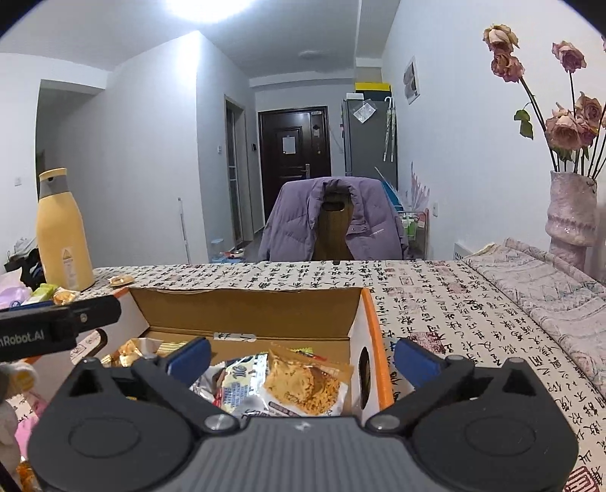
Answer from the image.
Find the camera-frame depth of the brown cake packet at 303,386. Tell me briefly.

0.5 ft from the camera.

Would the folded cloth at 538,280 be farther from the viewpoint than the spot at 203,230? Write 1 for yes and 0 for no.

0

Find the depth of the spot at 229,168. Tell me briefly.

Estimated at 11.3 ft.

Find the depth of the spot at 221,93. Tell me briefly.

9.3 ft, roughly.

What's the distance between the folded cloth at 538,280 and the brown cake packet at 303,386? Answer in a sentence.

My estimate is 1.7 ft.

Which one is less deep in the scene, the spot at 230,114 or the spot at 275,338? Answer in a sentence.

It looks like the spot at 275,338 is nearer.

